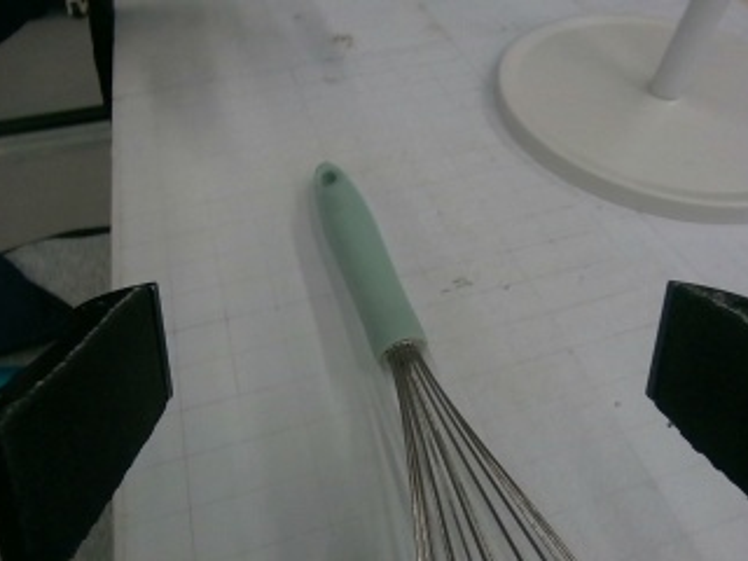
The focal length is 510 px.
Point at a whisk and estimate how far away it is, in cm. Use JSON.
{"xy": [478, 520], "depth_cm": 18.0}
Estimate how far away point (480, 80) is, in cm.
35.0
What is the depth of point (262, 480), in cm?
18.9
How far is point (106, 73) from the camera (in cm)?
41.9
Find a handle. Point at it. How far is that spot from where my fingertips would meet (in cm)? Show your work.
Where the fingertips would meet: at (392, 309), depth: about 11.2 cm
Handle: at (389, 321), depth: about 20.0 cm
Forward = object depth - fingertip depth = 20.0 - 11.2 = 8.8 cm
Right of the fingertips: about 0.5 cm
Down from the fingertips: about 1.0 cm
Distance = sqrt(forward^2 + right^2 + down^2) = sqrt(8.8^2 + 0.5^2 + 1.0^2) = 8.9 cm
